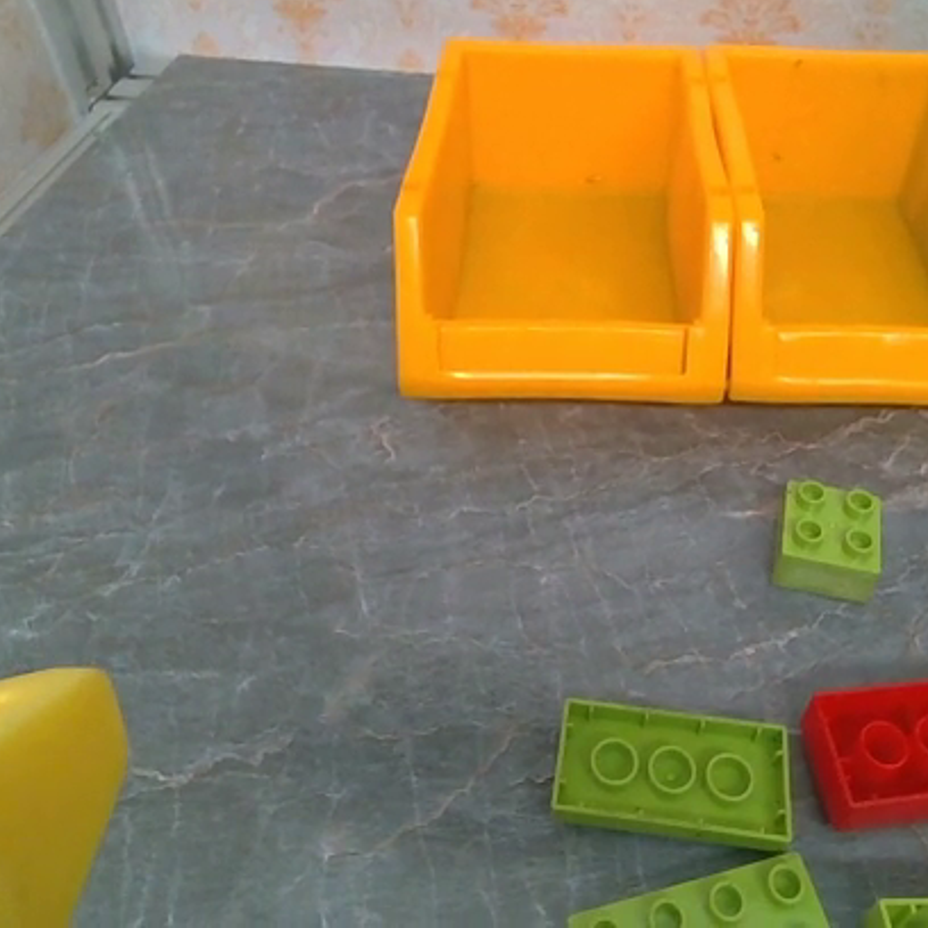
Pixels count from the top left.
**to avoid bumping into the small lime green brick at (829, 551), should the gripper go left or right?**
left

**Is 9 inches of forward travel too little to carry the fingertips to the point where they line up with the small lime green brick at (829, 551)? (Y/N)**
N

